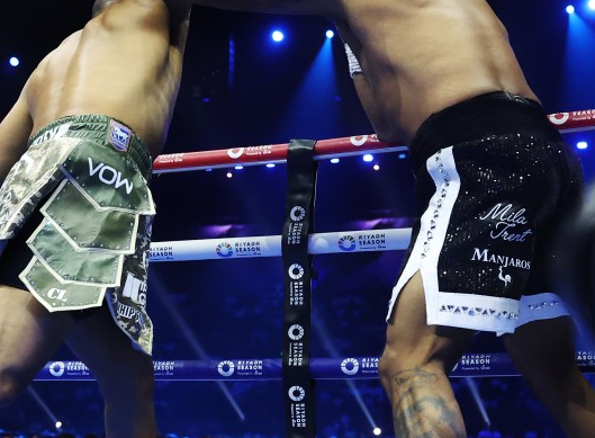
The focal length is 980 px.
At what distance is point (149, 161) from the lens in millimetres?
1895

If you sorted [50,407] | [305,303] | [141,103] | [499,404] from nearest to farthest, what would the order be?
[141,103], [305,303], [499,404], [50,407]

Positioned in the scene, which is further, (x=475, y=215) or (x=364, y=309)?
(x=364, y=309)

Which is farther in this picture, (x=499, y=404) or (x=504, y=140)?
(x=499, y=404)

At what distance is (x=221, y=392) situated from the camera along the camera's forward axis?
41.7ft

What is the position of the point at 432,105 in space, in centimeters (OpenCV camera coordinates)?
(24, -20, 175)

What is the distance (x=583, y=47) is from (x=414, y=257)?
8.76 m

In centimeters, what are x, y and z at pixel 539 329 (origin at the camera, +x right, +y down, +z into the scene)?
(43, 20, 177)

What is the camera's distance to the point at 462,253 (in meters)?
1.58

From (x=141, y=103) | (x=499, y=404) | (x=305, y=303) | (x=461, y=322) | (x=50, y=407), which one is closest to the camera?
(x=461, y=322)

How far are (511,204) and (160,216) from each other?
33.2 ft

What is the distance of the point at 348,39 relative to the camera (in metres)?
1.98

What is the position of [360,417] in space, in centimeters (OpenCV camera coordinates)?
(76, 240, 1183)

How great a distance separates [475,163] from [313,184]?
0.85 metres

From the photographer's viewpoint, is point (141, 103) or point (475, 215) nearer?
point (475, 215)

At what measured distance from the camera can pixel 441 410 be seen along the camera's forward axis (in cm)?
153

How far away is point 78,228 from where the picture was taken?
1.71 meters

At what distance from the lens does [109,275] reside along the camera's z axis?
1.69 metres

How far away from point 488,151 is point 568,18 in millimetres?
8496

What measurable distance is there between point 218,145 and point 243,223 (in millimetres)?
1139

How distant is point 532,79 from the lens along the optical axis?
10146mm

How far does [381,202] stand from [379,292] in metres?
1.11

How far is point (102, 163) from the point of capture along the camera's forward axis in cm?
176
